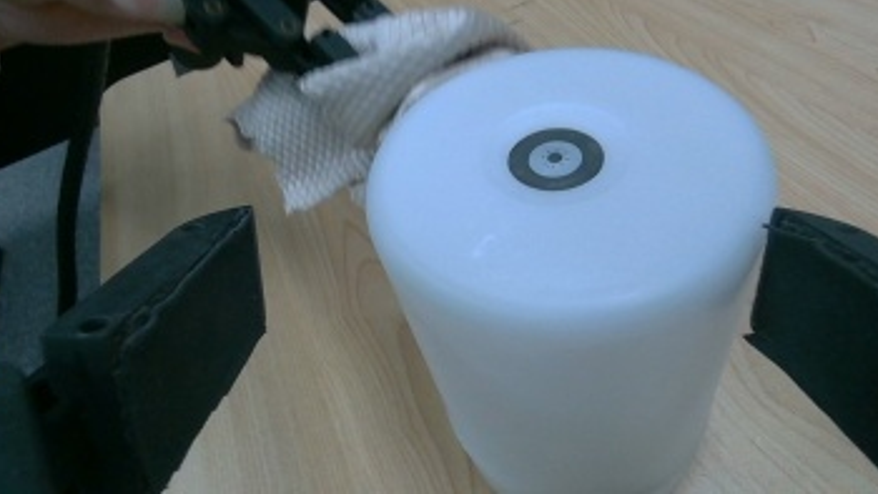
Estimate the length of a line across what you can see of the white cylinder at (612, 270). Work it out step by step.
Real size ≈ 6.4 cm
Edge pixels: (387, 270), (751, 270)
Size in the image = 751 - 387 = 364 px
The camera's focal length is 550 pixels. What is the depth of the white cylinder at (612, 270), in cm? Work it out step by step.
Depth = focal length · real size / size in the image = 550 · 6.4 / 364 = 9.7 cm
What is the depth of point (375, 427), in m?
0.20
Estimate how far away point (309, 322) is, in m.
0.24
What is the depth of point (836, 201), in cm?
23.4
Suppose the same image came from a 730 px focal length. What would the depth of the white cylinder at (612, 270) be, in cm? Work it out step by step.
Depth = focal length · real size / size in the image = 730 · 6.4 / 364 = 12.8 cm
